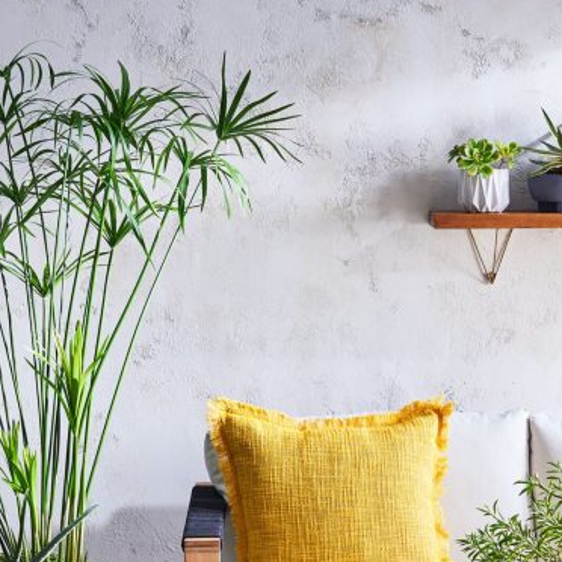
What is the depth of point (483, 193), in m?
3.658
